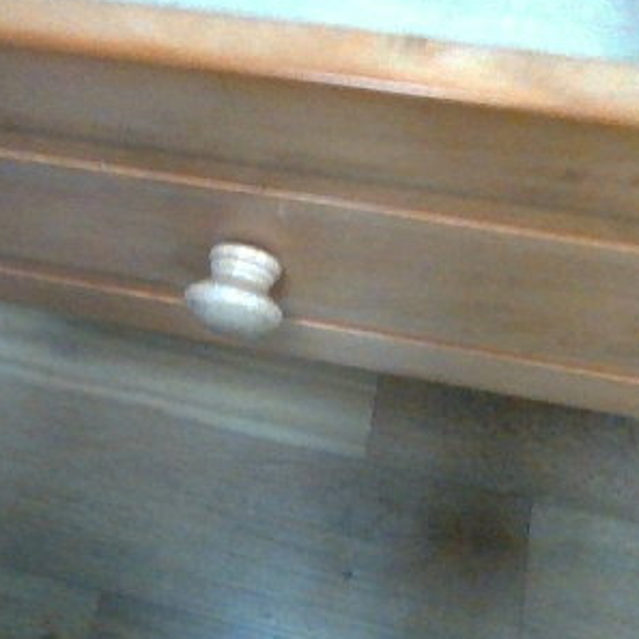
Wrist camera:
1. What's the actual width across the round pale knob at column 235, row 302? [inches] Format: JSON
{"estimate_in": 0.8}
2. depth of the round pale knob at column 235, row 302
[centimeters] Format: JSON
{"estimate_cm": 21.3}
